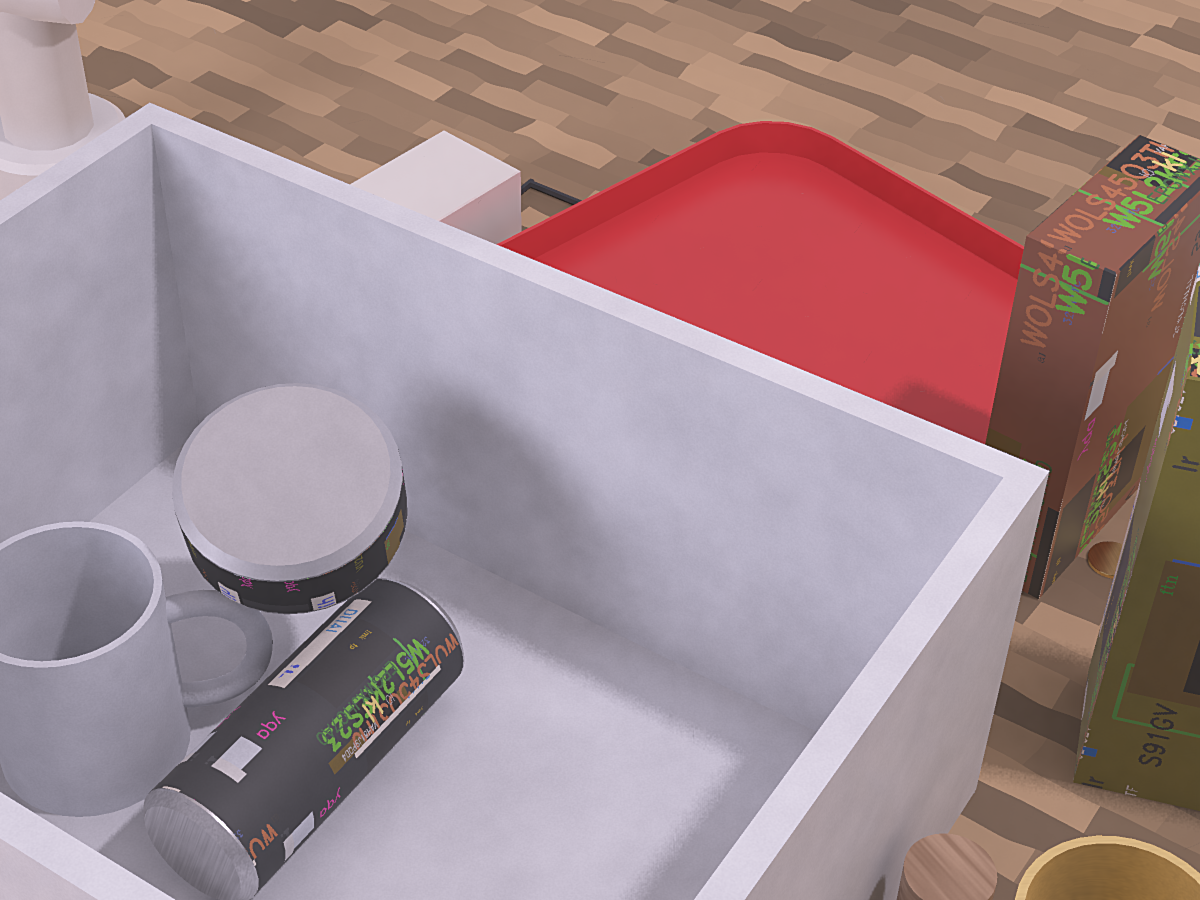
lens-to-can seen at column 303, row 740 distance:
72.3 cm.
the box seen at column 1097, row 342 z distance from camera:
75.8 cm.
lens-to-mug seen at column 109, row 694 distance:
71.9 cm.
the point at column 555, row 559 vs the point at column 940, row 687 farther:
The point at column 555, row 559.
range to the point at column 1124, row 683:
73.7 cm.
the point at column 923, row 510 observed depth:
69.0 cm.
